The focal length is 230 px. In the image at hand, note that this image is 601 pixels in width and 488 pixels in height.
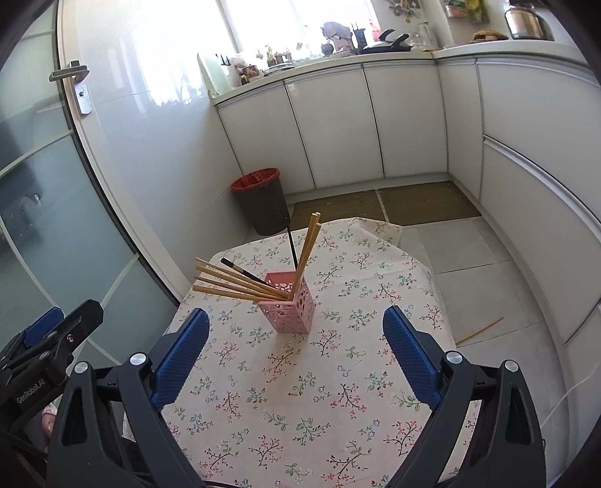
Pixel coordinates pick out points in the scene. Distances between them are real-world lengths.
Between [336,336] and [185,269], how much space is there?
648 mm

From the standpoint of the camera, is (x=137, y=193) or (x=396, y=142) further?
(x=396, y=142)

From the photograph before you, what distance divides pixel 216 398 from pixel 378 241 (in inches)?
19.63

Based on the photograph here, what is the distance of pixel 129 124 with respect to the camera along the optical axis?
535 mm

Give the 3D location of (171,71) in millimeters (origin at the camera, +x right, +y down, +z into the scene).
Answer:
(-562, -792, 696)

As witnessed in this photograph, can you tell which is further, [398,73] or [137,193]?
[398,73]

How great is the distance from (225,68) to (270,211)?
1063 millimetres

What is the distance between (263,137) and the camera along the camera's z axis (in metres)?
1.162

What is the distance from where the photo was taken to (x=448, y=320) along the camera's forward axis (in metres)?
0.574

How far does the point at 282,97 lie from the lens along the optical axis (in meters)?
1.002

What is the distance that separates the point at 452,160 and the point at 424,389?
1.344 m

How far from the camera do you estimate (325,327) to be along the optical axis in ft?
1.356

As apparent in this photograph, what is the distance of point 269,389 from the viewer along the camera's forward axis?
34.2 cm

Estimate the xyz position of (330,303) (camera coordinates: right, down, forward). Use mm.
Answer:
(69, 112, 455)

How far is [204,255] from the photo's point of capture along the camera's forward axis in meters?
0.927

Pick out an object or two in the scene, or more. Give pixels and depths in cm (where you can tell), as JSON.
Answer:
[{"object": "floral cloth", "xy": [338, 394], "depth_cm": 30.5}, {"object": "pink perforated holder", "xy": [291, 306], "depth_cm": 36.7}, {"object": "red liner", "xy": [255, 179]}]

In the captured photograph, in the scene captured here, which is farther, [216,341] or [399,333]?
[216,341]

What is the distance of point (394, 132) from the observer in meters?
1.031
